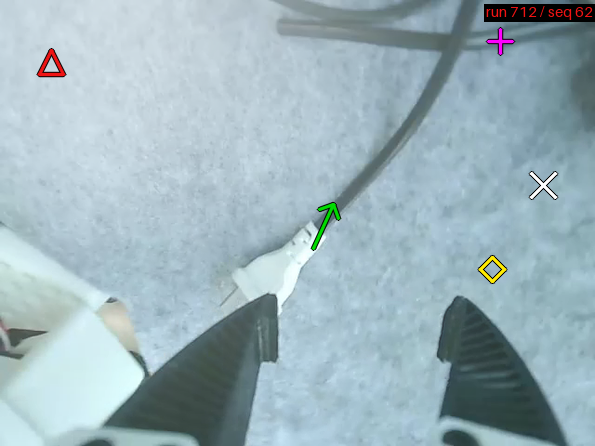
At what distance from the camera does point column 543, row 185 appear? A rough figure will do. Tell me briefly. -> The depth is 15cm.
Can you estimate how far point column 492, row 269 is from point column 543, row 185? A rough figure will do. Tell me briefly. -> My estimate is 4cm.
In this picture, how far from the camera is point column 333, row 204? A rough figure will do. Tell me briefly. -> Approximately 16cm.
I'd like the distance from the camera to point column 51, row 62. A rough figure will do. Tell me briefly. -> Roughly 15cm from the viewpoint.
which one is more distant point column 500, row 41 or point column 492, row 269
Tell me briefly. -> It's point column 492, row 269.
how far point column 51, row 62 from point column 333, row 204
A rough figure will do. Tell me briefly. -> About 11cm, straight-line.
